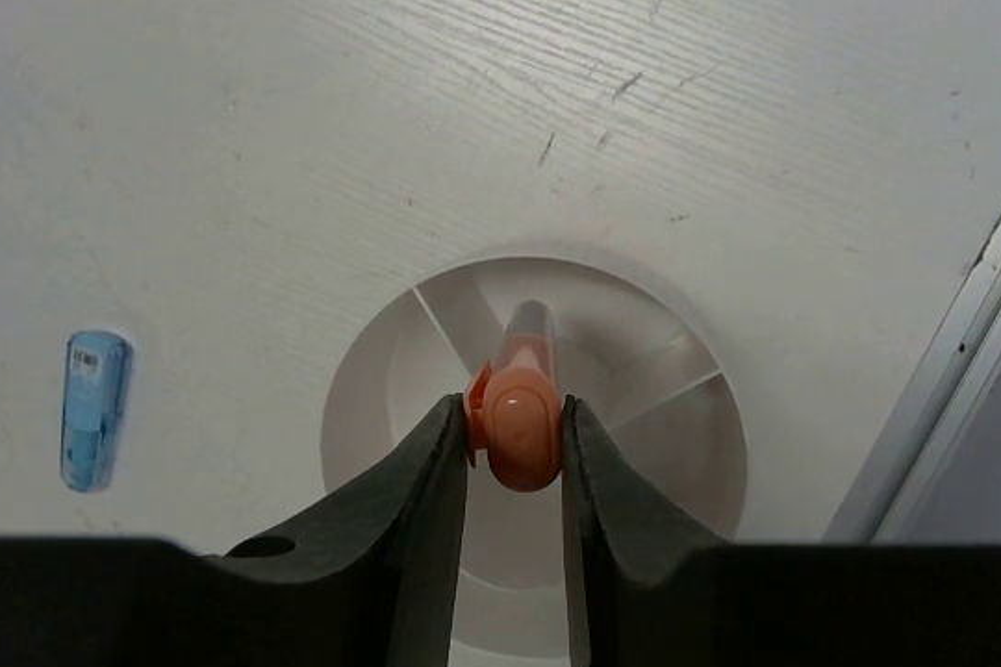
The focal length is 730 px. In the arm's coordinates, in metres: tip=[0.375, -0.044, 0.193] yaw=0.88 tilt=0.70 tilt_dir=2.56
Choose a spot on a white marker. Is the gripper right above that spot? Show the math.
White marker: pixel (518, 434)
Going straight down, the gripper lands at: (516, 415)
Error right in the image ≈ 0.001 m
Error up in the image ≈ 0.000 m
Image right, in the arm's axes = (cos(yaw), sin(yaw)) = (cos(0.88), sin(0.88)) = (0.637, 0.771)
Image up, in the arm's axes = (-sin(yaw), cos(yaw)) = (-0.771, 0.637)
Move = error right · image right + error up · image up = 0.001 · (0.637, 0.771) + 0.000 · (-0.771, 0.637) = (0.001, 0.001) m
Target = tip + move = (0.375, -0.044) + (0.001, 0.001) = (0.376, -0.043) m
Length of the move = √(0.001² + 0.001²) = 0.001 m
Lined up (within 0.02 m)? 0.001 < 0.02, so yes
